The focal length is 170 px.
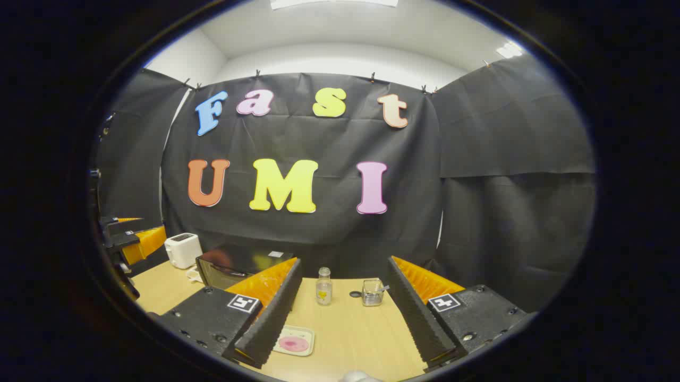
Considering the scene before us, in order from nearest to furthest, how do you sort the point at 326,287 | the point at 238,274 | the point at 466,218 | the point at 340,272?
the point at 238,274 < the point at 326,287 < the point at 466,218 < the point at 340,272

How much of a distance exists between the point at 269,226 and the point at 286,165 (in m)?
0.364

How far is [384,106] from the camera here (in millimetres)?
887

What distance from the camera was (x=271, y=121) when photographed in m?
0.818

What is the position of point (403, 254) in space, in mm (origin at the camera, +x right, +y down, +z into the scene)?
(342, 362, 821)

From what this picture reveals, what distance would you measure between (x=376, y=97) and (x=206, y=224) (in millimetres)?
1295

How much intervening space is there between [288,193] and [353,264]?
0.528 m

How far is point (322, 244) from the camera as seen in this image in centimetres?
81.1

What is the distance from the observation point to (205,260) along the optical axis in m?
0.432

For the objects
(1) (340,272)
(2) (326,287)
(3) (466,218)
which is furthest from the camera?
(1) (340,272)

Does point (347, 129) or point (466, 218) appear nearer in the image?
point (466, 218)

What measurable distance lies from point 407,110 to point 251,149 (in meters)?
0.981

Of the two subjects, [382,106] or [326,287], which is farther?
[382,106]

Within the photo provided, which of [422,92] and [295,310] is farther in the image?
[422,92]

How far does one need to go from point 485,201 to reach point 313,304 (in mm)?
879

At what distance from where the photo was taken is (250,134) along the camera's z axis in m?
0.791

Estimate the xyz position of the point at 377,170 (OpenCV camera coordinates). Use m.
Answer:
(0.190, -0.147, 0.843)

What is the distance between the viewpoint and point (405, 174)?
858 millimetres

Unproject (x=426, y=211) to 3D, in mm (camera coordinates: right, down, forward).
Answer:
(466, 101, 830)

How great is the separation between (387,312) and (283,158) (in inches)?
36.62

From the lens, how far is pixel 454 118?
0.725 meters

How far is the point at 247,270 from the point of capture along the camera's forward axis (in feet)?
1.473

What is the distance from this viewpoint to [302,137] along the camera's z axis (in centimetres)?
85.7
